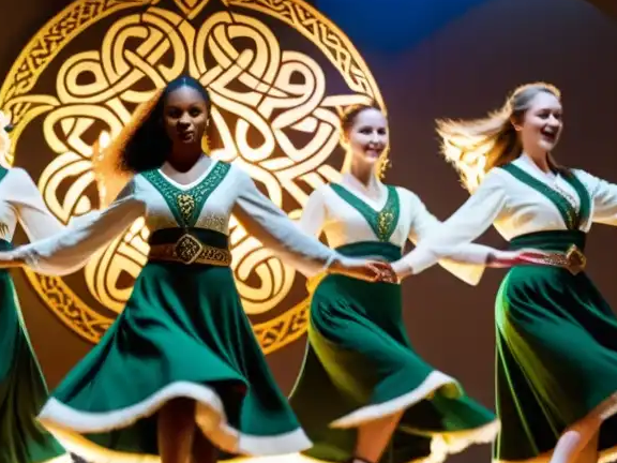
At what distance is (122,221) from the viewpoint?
11.1 feet

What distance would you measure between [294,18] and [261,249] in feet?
3.61

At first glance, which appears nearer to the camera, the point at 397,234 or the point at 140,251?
the point at 397,234

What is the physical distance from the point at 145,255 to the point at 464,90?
174cm

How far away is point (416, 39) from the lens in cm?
601

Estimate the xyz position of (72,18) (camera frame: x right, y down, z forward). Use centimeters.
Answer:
(-111, -100, 572)

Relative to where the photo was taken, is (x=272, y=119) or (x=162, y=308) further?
(x=272, y=119)

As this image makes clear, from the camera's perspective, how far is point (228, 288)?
3327mm

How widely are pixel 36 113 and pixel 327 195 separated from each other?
228 centimetres

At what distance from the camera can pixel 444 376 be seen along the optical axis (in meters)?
3.52

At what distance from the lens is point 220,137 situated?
5.71m

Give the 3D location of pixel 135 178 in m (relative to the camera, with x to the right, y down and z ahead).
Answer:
(-0.48, -0.15, 3.39)

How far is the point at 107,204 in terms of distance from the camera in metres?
3.54

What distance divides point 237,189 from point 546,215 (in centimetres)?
107

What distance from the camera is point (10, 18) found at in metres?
5.87

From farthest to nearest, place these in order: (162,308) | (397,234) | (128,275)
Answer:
(128,275)
(397,234)
(162,308)

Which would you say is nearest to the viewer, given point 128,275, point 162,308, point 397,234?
point 162,308

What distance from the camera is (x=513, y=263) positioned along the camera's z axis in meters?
3.82

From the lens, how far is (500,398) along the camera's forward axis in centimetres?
401

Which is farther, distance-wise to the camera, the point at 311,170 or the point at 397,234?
the point at 311,170

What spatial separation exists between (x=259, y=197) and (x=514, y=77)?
9.55 feet

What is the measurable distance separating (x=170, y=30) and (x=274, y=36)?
0.49 meters

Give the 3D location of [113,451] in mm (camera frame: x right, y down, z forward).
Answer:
(-521, 588, 3239)
